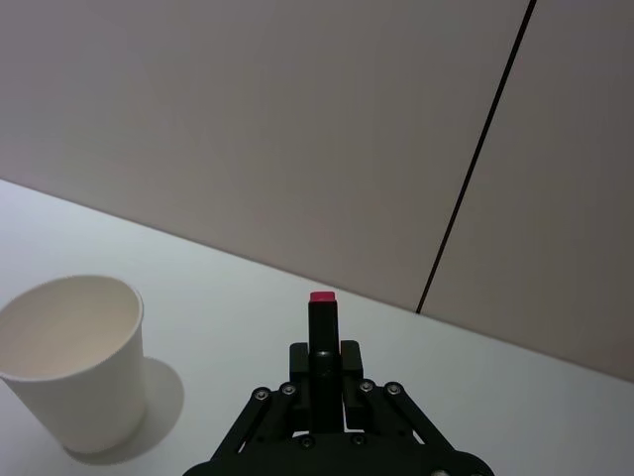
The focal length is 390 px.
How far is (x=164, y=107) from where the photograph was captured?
1.402 ft

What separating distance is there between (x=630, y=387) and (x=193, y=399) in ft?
1.48

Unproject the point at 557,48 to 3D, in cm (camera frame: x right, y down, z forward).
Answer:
(18.1, -14.2, 28.8)

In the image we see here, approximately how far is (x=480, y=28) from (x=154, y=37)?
12.00 inches

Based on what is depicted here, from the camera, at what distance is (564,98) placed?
0.30m

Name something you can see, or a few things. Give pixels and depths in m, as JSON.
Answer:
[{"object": "holder", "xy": [74, 377], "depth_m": 0.227}, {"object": "pen", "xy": [322, 315], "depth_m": 0.169}]

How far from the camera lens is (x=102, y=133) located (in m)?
0.47

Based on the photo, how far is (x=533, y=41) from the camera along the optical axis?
0.29m

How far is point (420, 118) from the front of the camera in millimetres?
349

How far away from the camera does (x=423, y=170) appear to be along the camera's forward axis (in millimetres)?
374

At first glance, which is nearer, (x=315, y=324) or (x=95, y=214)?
(x=315, y=324)

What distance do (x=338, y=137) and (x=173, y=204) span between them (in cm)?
24.2

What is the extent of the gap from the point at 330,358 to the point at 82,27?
441 millimetres

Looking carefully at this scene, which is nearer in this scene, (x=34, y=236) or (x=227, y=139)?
(x=227, y=139)

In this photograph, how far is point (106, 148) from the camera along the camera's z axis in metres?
0.48

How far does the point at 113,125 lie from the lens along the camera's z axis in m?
0.46

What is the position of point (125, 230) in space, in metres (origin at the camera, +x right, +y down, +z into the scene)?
(-0.252, -0.011, 0.518)
